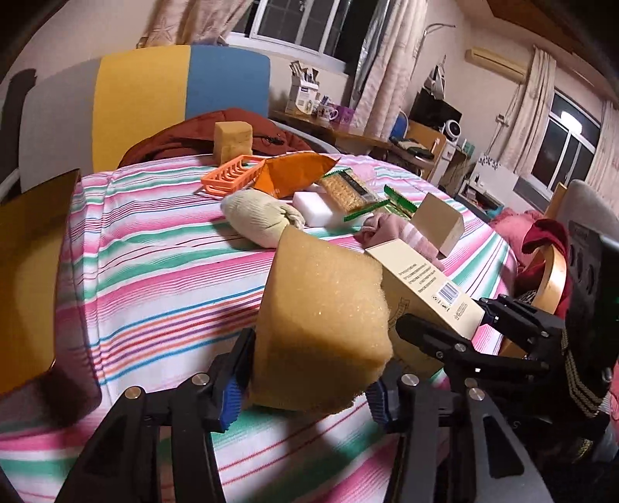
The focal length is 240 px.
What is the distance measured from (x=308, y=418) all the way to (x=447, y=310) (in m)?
0.105

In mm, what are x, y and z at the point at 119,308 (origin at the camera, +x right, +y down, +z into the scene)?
(-132, 27, 131)

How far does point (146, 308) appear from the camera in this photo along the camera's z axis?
0.137 metres

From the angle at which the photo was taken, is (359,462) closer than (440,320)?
Yes

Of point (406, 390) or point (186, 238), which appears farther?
point (186, 238)

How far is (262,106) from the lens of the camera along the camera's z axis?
85.2 centimetres

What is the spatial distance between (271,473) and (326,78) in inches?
69.02

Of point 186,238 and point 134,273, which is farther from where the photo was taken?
point 186,238

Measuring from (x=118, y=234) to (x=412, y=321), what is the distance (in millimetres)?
264

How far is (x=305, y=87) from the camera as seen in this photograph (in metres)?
0.997

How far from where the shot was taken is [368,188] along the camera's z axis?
0.271m

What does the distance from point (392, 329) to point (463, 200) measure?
2682 mm

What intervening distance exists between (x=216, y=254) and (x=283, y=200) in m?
0.148

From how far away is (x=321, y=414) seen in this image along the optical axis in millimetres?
117

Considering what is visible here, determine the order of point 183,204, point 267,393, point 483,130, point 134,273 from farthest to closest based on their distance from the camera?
point 483,130 → point 183,204 → point 134,273 → point 267,393

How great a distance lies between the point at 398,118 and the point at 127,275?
6.917 ft

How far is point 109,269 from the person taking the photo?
0.496ft

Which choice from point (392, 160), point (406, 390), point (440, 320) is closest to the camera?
point (406, 390)

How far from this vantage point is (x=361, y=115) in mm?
1383

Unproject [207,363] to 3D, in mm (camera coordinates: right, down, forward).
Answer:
(-57, 55, 124)

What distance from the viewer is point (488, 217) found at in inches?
73.37

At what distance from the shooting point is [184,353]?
12.4 centimetres

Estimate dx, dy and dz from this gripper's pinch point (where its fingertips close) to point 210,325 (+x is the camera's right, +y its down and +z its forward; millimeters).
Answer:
(-61, 1, 13)

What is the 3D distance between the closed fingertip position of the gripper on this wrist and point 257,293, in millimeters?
59

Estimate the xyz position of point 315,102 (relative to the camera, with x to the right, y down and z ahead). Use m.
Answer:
(0.067, -0.981, 1.136)

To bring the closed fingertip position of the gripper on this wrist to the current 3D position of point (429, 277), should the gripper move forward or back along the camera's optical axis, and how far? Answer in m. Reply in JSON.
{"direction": "forward", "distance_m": 0.021}

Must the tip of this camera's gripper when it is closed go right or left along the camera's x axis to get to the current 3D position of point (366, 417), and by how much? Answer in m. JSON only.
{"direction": "right", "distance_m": 0.037}
